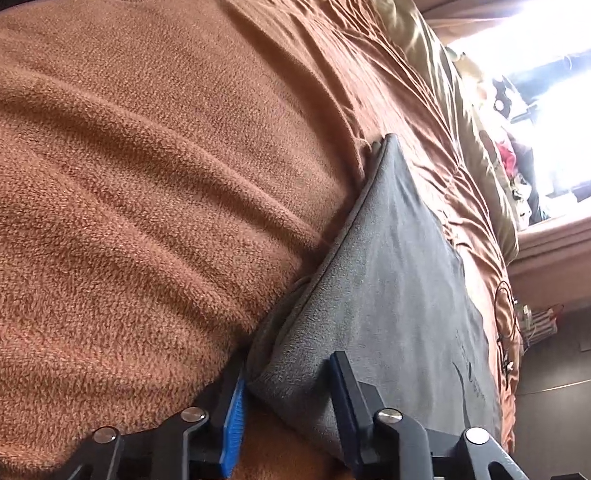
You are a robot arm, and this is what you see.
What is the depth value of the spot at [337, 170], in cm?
20.8 cm.
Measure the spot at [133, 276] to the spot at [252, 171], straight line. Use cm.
8.1 cm.
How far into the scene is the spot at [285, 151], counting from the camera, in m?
0.165 m.
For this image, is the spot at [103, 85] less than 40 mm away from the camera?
Nope.
